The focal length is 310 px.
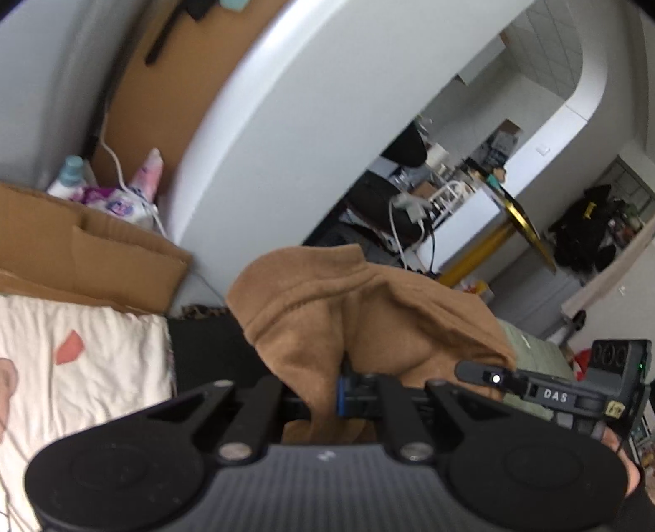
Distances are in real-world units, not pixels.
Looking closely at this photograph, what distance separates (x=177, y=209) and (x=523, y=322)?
103.90 inches

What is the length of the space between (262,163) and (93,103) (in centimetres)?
49.7

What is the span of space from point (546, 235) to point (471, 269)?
1.617 m

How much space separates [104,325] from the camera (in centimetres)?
48.8

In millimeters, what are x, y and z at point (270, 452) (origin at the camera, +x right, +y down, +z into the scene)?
(-13, 41, 58)

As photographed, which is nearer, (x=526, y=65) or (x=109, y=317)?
(x=109, y=317)

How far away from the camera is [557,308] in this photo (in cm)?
200.9

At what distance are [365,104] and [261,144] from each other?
18.2 cm

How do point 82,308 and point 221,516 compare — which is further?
point 82,308

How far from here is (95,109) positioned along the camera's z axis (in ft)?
1.699

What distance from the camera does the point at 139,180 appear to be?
61.6 centimetres

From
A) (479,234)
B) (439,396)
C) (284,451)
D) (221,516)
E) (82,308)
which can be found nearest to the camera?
(221,516)

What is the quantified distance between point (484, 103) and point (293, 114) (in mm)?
3098

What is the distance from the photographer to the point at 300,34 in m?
0.376

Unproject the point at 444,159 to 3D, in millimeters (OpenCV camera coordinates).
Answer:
(1043, -968, 2493)

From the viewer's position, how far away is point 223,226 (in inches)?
21.53

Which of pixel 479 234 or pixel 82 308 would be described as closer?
pixel 82 308

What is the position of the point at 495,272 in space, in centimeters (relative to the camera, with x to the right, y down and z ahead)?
(157.7, 3.7, 257.5)

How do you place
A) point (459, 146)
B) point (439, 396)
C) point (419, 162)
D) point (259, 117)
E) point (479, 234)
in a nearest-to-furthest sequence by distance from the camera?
point (439, 396) → point (259, 117) → point (419, 162) → point (479, 234) → point (459, 146)

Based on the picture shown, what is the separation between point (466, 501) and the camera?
0.040 meters

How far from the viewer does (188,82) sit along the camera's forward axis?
573mm

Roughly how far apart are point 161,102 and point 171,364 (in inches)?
23.54

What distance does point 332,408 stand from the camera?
98 mm
